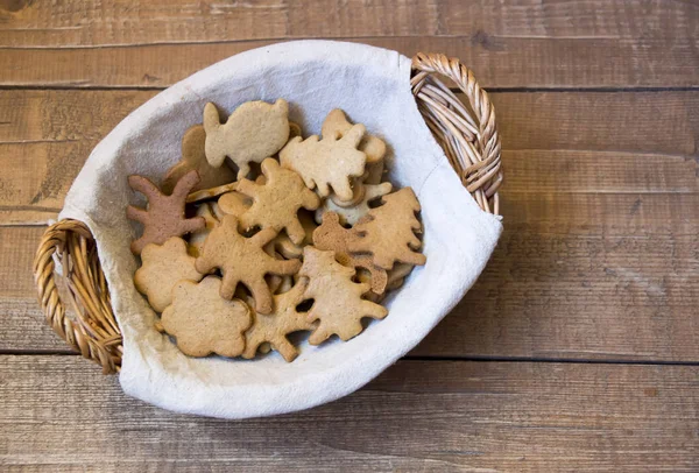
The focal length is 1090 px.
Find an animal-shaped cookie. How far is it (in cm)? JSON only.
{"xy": [242, 261], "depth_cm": 79.4}
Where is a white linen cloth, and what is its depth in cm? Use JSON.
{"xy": [308, 107], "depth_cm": 85.3}
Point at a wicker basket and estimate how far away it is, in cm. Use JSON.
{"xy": [86, 270], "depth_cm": 77.6}
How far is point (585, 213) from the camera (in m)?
0.913
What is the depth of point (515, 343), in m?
0.881
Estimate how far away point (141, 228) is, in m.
0.836
